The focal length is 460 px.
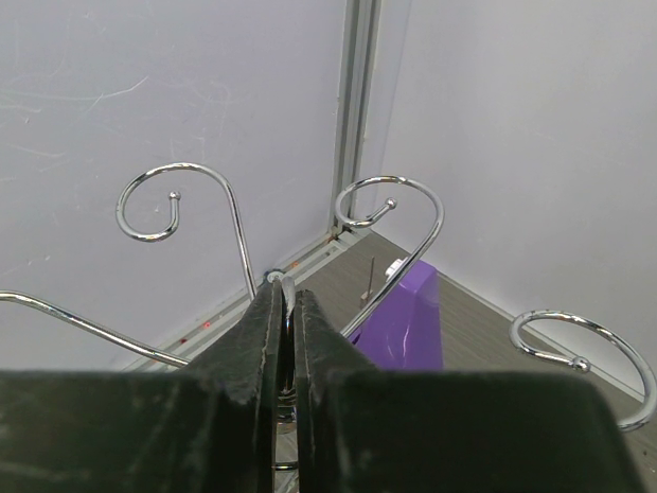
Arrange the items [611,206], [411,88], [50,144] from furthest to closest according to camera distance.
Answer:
[411,88] → [611,206] → [50,144]

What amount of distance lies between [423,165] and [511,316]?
9.05 inches

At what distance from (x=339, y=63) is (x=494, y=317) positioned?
1.264ft

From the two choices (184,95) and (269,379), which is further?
(184,95)

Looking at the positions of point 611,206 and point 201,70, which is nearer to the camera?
point 201,70

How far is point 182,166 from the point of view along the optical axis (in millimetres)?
472

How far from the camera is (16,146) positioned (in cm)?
34.4

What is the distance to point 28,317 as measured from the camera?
427mm

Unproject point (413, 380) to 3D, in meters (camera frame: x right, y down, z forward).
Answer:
(0.006, 0.010, 0.035)

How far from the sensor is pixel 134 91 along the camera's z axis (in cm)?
39.7

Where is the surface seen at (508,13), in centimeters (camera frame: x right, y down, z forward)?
(17.7, -23.1, 46.3)

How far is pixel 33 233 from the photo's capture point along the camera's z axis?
1.278ft

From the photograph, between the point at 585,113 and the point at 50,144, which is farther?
the point at 585,113

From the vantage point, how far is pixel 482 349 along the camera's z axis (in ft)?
1.883

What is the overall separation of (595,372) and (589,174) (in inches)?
9.46

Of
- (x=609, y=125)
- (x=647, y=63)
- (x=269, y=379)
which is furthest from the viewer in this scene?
(x=609, y=125)

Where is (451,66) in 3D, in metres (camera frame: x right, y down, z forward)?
(0.138, -0.204, 0.527)

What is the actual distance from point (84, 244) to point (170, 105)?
0.161m

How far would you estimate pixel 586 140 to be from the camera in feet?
1.540

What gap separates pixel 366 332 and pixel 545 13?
0.342 meters

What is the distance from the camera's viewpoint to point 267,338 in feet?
0.323

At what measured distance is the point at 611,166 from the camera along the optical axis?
1.526 ft

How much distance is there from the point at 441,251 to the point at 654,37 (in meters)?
0.343
